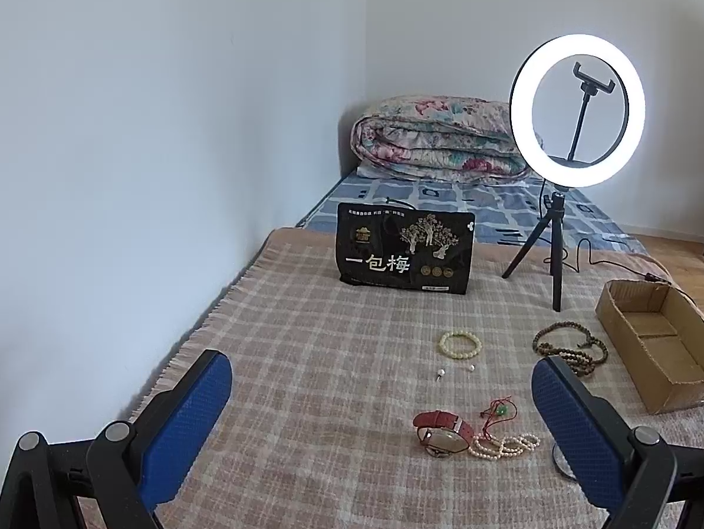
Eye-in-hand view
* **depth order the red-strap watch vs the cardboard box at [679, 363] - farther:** the cardboard box
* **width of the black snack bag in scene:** 14.2 centimeters
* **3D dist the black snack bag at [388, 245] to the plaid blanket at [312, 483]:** 40.9 centimeters
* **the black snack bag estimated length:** 23.4 centimeters
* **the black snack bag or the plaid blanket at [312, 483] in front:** the plaid blanket
